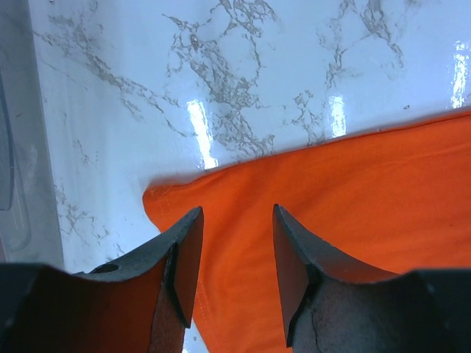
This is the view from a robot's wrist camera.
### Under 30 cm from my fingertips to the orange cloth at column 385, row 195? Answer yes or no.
yes

